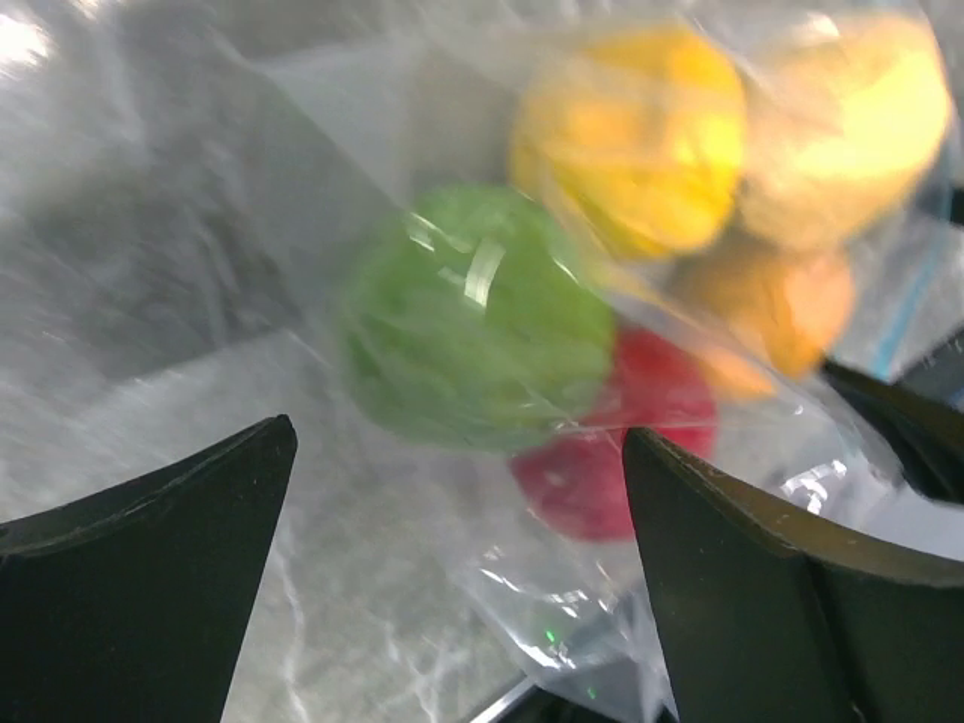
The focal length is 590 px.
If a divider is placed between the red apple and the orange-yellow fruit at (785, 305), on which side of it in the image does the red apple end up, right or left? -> left
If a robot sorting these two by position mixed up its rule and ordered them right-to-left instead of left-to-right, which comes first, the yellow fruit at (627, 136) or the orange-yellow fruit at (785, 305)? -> the orange-yellow fruit
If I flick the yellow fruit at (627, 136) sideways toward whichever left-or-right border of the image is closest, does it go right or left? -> right
